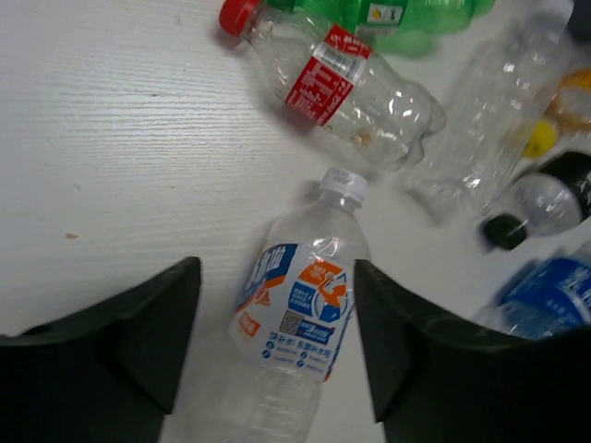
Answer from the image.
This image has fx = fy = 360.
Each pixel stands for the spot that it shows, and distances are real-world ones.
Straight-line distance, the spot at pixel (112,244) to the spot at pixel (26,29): 0.131 meters.
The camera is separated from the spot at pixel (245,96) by 0.252 meters.
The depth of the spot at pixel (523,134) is 0.283 meters.
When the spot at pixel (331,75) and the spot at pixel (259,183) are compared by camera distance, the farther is the spot at pixel (259,183).
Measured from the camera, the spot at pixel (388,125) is 0.228 meters away.
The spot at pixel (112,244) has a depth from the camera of 0.226 meters.
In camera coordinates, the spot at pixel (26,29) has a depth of 0.204 meters.
